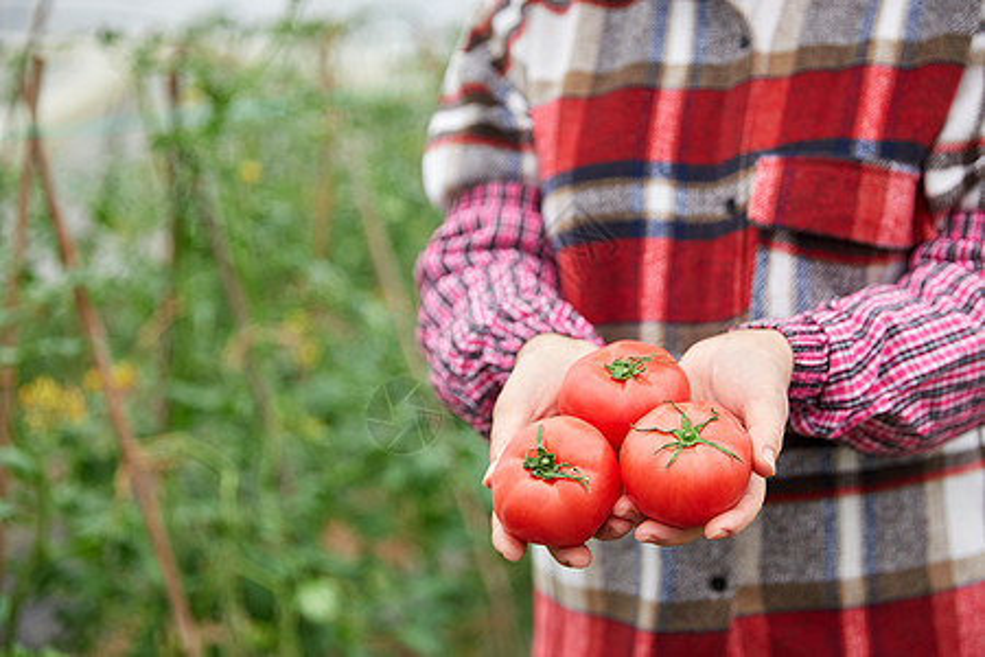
Q1. How far away from the viewer does the tomato calyx near column 686, row 436 sit? Tell me briefly.
A1. Somewhere near 33.7 inches.

Q2. longest dimension the tomato calyx near column 686, row 436
Tell me briefly.
A2. It's 2.6 inches long.

Q3. To grasp the red tomato near column 557, row 482, what opening width is needed? Tell me briefly.
A3. I'd put it at 3.1 inches.

Q4. Find the distance between the tomato calyx near column 686, row 436 and the red tomato near column 557, row 482. Tell me briefly.
A4. Straight line: 3.1 inches.

Q5. Camera distance of the red tomato near column 557, row 482? Tell me briefly.
A5. I'd say 33.8 inches.

